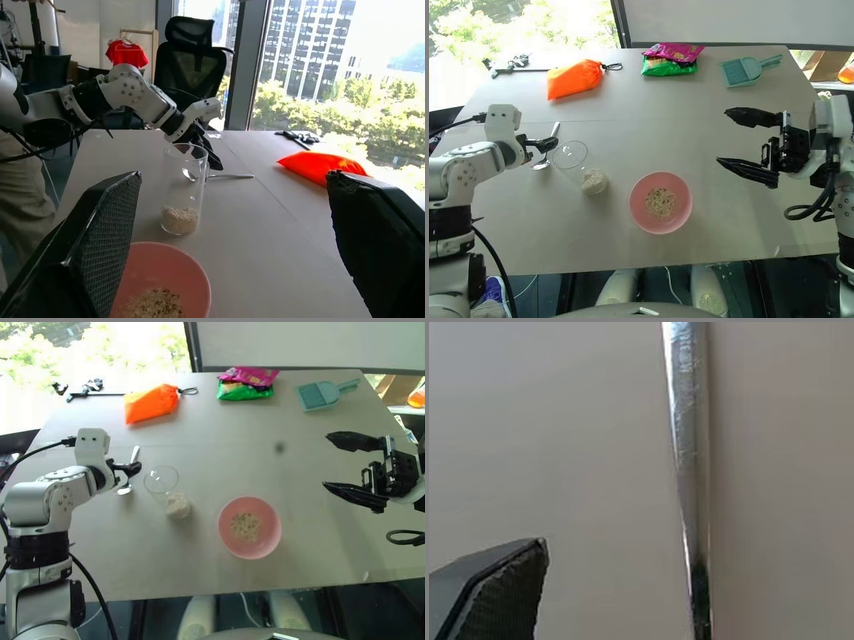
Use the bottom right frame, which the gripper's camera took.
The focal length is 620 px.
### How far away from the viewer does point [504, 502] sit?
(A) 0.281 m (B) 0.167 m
B

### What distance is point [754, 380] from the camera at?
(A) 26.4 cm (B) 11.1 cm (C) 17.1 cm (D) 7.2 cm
C

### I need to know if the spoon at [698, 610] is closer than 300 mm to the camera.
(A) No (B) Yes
B

